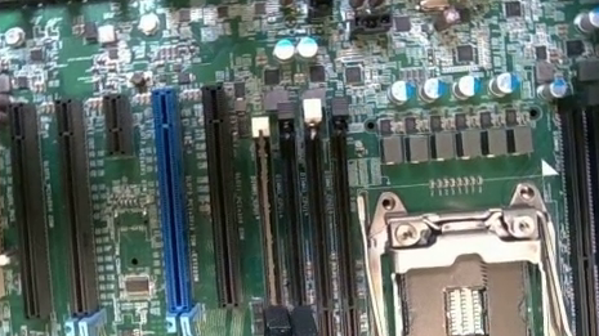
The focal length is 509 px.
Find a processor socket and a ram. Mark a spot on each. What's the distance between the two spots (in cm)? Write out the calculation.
Processor socket: pixel (468, 306), depth ~ 20.5 cm
Ram: pixel (264, 210), depth ~ 20.8 cm
Difference across the image ~ 9.2 cm
Depth difference = 20.8 - 20.5 = 0.3 cm
Total distance = sqrt(difference across the image**2 + depth difference**2) = sqrt(9.2**2 + 0.3**2) = 9.2 cm
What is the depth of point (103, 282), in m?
0.215
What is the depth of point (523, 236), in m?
0.200
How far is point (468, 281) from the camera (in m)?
0.204
